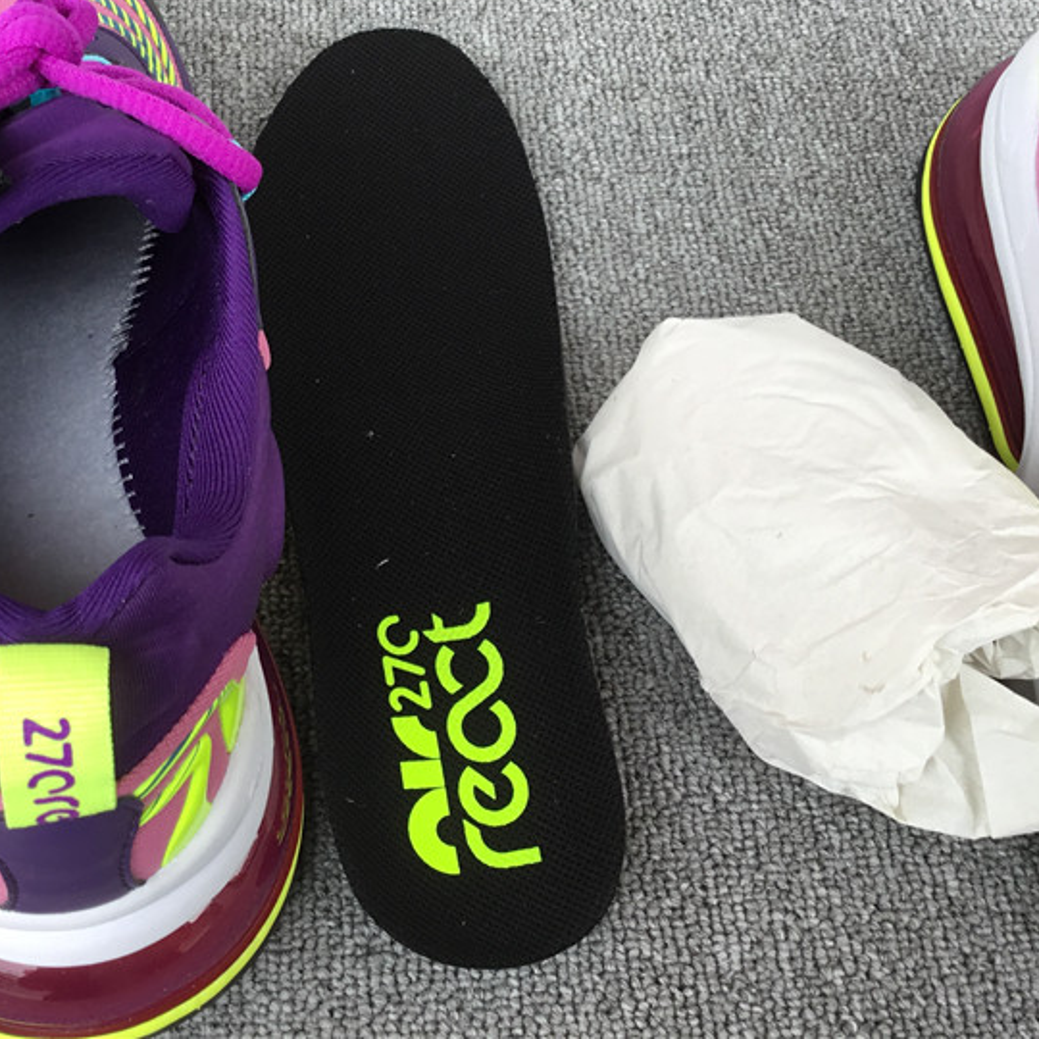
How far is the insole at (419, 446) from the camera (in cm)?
36.3
